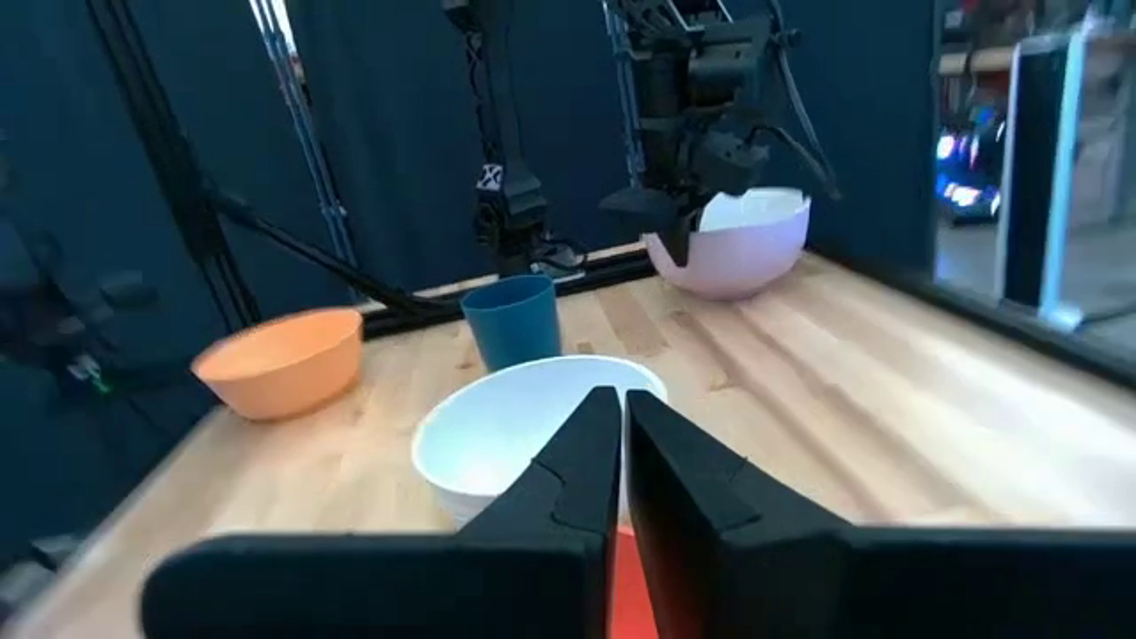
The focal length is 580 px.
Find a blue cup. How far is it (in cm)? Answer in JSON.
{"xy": [510, 307], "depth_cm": 45.4}
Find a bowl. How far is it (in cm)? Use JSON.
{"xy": [277, 370], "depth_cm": 54.7}
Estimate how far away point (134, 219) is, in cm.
102.0
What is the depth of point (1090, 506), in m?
0.28
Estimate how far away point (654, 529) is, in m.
0.08
